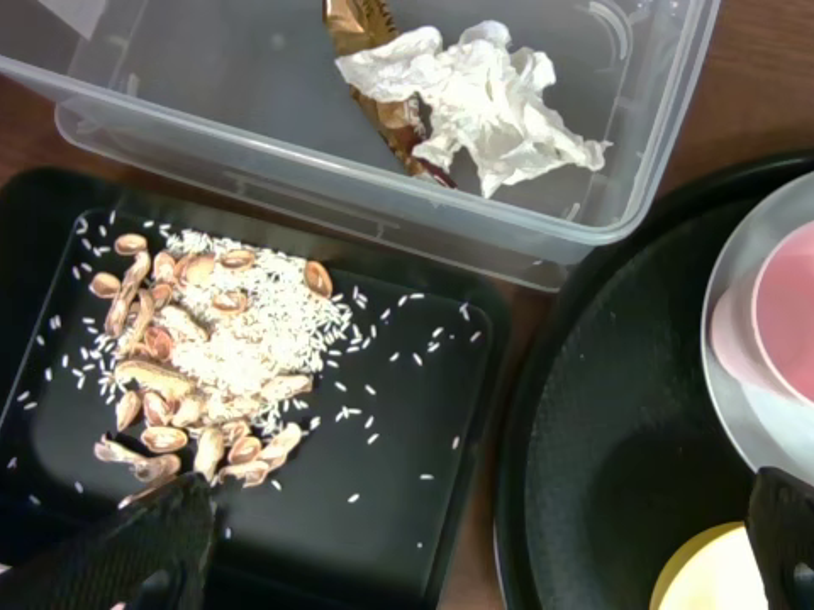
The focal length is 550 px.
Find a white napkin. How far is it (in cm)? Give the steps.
Location: (479, 83)
Edge pixels: (420, 157), (535, 53)
Apparent span = sqrt((535 - 420)^2 + (157 - 53)^2) = 155 px
Actual span: about 7.9 cm
Depth = focal length * actual span / apparent span = 550 * 7.9 / 155 = 28.0 cm
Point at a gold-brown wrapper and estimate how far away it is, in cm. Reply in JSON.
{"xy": [367, 33], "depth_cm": 30.1}
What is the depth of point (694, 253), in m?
0.300
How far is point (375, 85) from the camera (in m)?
0.281
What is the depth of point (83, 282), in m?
0.309
